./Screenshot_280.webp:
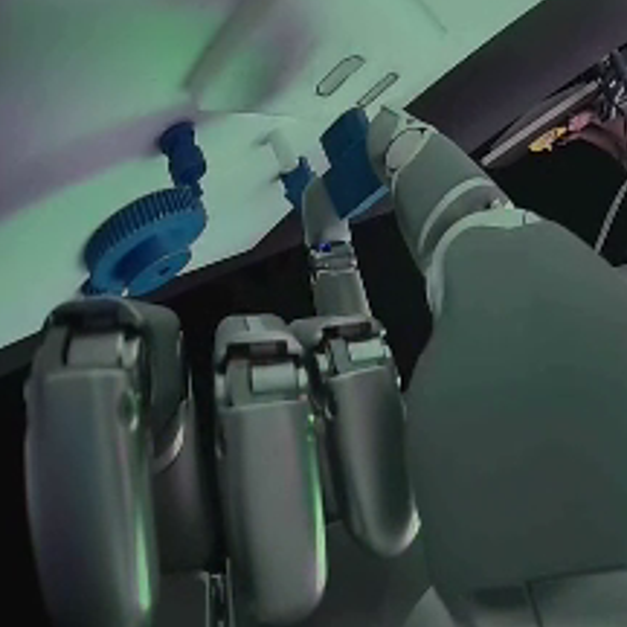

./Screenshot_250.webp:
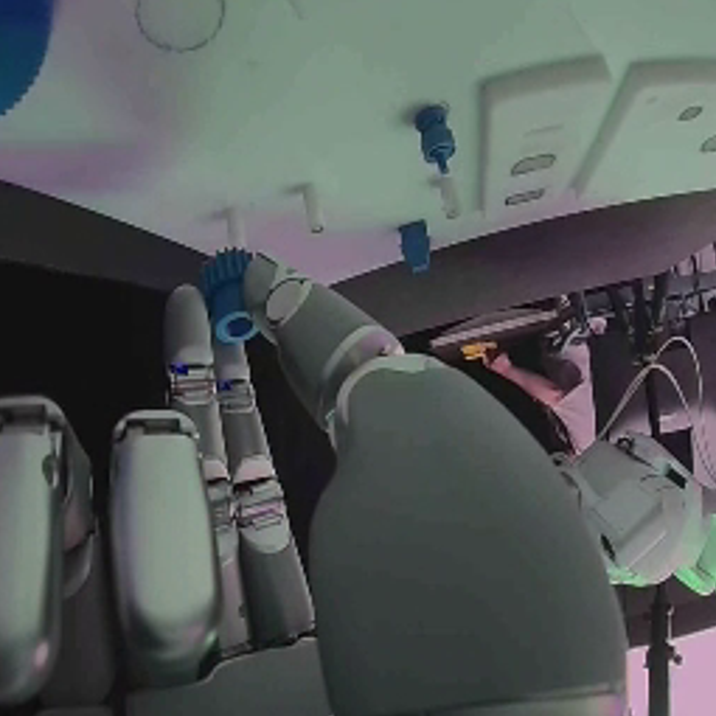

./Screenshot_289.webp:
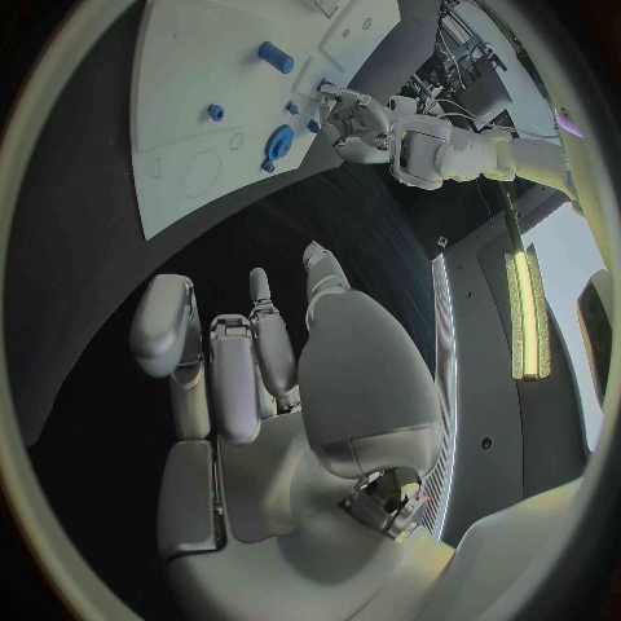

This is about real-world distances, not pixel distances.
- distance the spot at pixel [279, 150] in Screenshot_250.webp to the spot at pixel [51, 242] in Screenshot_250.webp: 0.12m.
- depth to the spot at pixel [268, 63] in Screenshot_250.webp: 0.10m.
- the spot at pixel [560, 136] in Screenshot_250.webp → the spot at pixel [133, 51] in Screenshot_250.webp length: 0.17m.
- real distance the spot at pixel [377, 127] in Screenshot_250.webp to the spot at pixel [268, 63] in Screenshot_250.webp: 0.06m.
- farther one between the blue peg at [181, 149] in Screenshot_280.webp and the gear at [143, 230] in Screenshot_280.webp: The gear.
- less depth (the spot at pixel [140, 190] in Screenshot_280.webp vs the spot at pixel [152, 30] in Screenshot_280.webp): The spot at pixel [152, 30] in Screenshot_280.webp.
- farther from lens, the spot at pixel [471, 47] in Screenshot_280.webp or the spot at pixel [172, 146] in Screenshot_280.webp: The spot at pixel [471, 47] in Screenshot_280.webp.
